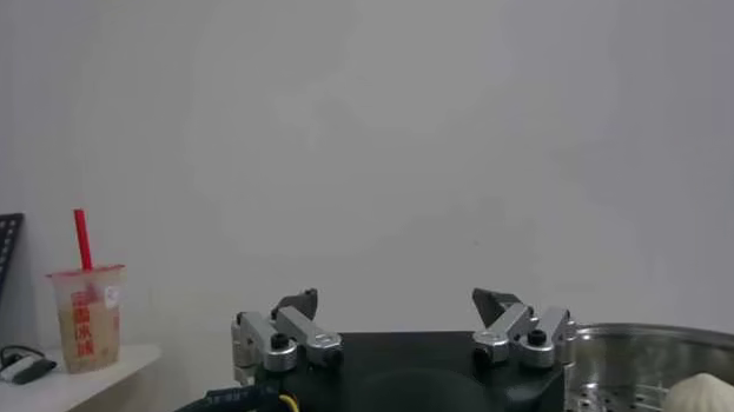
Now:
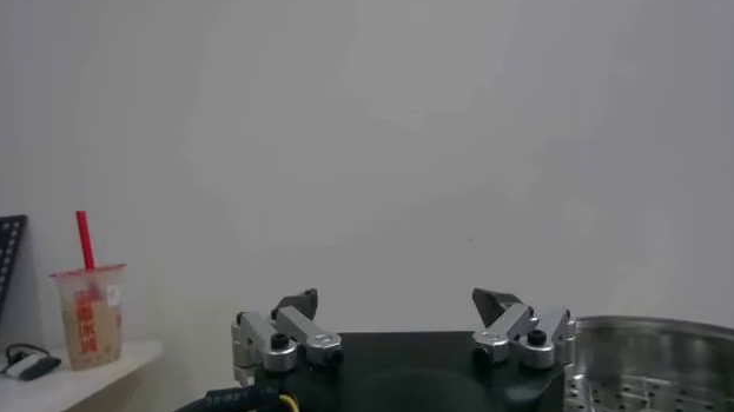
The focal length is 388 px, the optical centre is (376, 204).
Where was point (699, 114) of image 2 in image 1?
[711, 117]
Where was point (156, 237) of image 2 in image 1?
[155, 237]
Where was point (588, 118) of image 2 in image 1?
[598, 120]
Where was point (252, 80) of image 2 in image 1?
[256, 78]
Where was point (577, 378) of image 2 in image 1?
[589, 387]
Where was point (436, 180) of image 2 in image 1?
[443, 182]
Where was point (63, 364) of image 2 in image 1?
[58, 367]
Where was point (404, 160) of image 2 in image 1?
[410, 161]
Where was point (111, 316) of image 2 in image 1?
[108, 318]
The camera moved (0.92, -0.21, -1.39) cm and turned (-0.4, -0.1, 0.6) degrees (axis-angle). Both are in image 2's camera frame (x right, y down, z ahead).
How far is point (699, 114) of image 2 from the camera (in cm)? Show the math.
In image 1: (711, 117)
Lens distortion: small
Corrected for the turn = (711, 117) rotated by (0.4, 0.1, -0.6) degrees = (712, 110)
Disparity in x = 712 - 699 = 13 px
Pixels from centre = 712 - 376 = 336 px
Depth = (focal length * move right - pixels from centre * move ahead) / disparity = (388 * 0.92 - 336 * (-1.39)) / 13 = (356.96 - (-467.04)) / 13 = 824 / 13 = 63.4 cm
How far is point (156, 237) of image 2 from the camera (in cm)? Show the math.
In image 1: (155, 237)
Lens distortion: small
Corrected for the turn = (155, 237) rotated by (0.4, 0.1, -0.6) degrees = (156, 237)
Disparity in x = 156 - 156 = 0 px, too small to triangulate
Estimated depth ~ 67.7 cm
